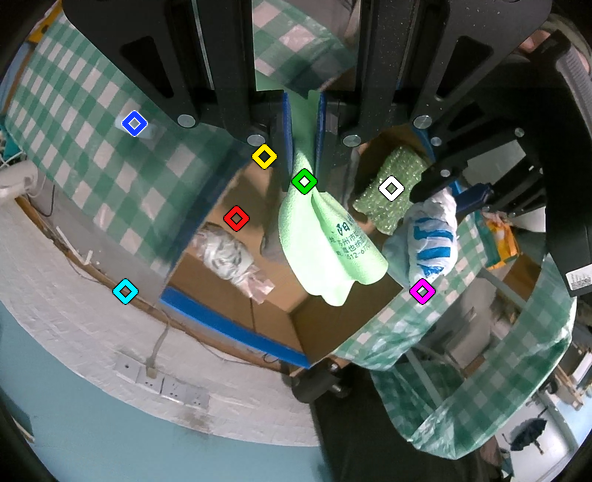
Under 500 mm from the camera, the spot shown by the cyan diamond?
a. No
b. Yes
a
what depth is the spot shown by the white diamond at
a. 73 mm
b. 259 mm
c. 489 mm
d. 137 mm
b
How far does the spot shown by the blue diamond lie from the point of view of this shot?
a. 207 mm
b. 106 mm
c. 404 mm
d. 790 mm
a
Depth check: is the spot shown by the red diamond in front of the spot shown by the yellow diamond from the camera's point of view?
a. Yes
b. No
b
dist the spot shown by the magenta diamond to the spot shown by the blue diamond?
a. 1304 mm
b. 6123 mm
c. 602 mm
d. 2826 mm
c
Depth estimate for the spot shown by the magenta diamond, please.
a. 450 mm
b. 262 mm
a
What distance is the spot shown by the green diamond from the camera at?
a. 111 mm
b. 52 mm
a
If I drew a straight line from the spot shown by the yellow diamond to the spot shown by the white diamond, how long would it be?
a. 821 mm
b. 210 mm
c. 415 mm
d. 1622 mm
b
